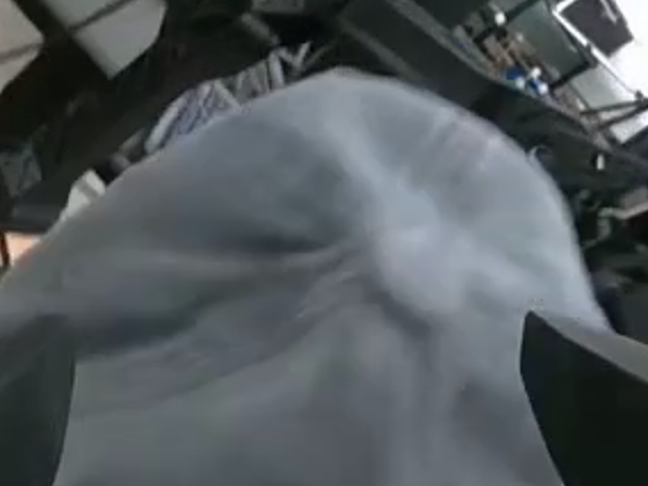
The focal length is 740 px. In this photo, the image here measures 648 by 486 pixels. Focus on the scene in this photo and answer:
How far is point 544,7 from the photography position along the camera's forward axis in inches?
193.38

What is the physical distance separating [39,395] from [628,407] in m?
0.069

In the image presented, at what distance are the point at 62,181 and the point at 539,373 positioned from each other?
0.575 m

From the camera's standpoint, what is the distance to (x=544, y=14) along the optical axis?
493.8 cm

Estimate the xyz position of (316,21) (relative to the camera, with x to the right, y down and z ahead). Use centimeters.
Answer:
(-0.7, -14.8, 49.0)

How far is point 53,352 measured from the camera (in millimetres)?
95

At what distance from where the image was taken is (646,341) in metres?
0.315

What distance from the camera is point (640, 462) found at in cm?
8.8

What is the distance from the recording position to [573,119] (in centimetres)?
42.5

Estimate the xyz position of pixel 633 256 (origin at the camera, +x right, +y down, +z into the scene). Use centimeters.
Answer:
(14.7, 0.6, 38.0)

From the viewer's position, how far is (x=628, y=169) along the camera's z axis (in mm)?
413

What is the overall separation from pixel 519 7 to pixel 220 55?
4.834 meters

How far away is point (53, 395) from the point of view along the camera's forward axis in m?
0.095

